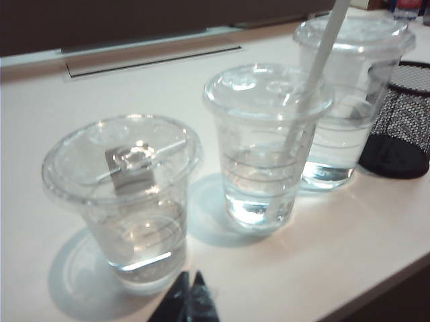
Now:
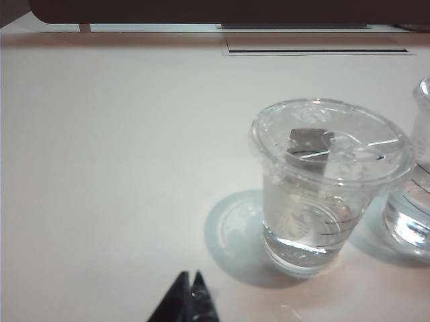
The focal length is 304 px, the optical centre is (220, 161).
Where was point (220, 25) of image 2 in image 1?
[60, 51]
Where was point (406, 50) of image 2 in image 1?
[240, 47]
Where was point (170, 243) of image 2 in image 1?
[9, 309]
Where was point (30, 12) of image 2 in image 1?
out of view
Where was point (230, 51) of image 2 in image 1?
[71, 76]
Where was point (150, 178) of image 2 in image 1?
out of view
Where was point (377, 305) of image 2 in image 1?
[226, 291]
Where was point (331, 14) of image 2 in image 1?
[168, 24]
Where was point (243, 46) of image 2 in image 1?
[86, 69]
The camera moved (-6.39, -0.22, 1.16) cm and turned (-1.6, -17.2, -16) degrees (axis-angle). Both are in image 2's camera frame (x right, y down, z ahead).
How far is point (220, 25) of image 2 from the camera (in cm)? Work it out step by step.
Same point in image 1: (60, 51)
Lens distortion: small
Corrected for the turn = (60, 51) rotated by (1.6, 17.2, 16) degrees = (195, 27)
Parallax in x = 195 - 220 = -25 px
Pixels from centre = 195 - 220 = -25 px
Depth = (focal length × move right - pixels from centre × move ahead) / parallax = (304 × (-6.39) - (-25) × 1.16) / (-25) = (-1942.56 - (-29)) / (-25) = -1913.56 / (-25) = 76.5 cm
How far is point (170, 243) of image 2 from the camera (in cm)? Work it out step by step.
Same point in image 1: (9, 309)
Lens distortion: small
Corrected for the turn = (9, 309) rotated by (1.6, 17.2, 16) degrees = (100, 235)
Parallax in x = 100 - 170 = -70 px
Pixels from centre = 100 - 220 = -120 px
Depth = (focal length × move right - pixels from centre × move ahead) / parallax = (304 × (-6.39) - (-120) × 1.16) / (-70) = (-1942.56 - (-139.2)) / (-70) = -1803.36 / (-70) = 25.8 cm
